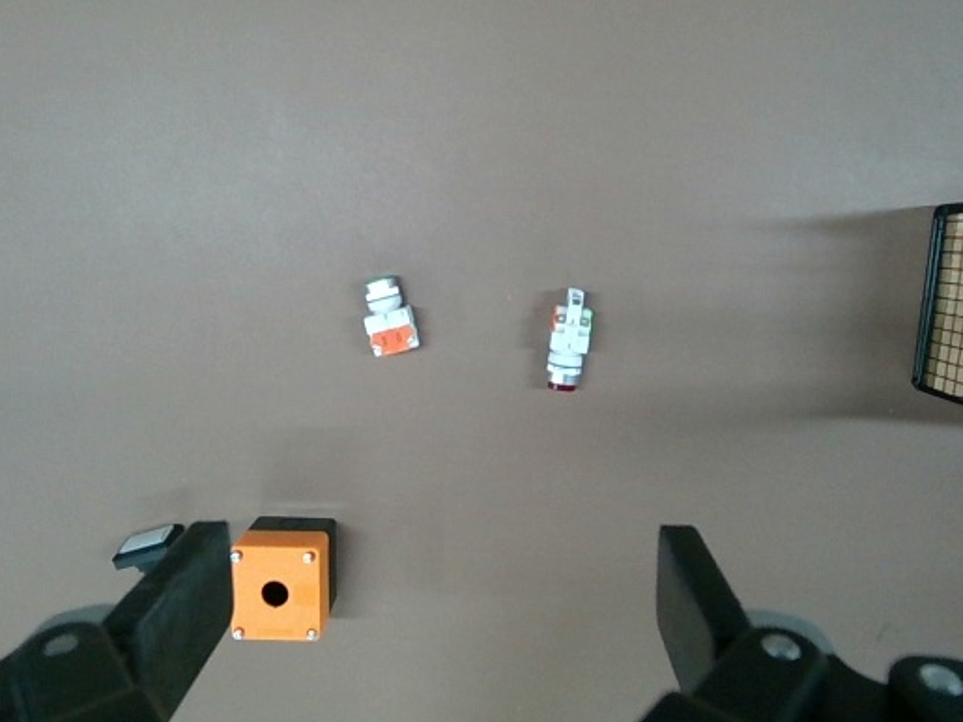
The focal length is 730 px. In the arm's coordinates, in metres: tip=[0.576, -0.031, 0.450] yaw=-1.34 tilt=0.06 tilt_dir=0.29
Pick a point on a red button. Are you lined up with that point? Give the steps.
Red button: pixel (571, 339)
Going straight down, the gripper lands at: (481, 347)
Offset right in the image ≈ 0.073 m
Offset up in the image ≈ 0.010 m
Image right, in the arm's axes = (cos(yaw), sin(yaw)) = (cos(-1.34), sin(-1.34)) = (0.229, -0.973)
Image up, in the arm's axes = (-sin(yaw), cos(yaw)) = (0.973, 0.229)
Move = offset right × image right + offset up × image up = 0.073 × (0.229, -0.973) + 0.010 × (0.973, 0.229) = (0.026, -0.069) m
Target = tip + move = (0.576, -0.031) + (0.026, -0.069) = (0.602, -0.100) m
Distance to move = √(0.026² + (-0.069)²) = 0.074 m
Lined up (within 0.02 m)? 0.074 ≥ 0.02, so no
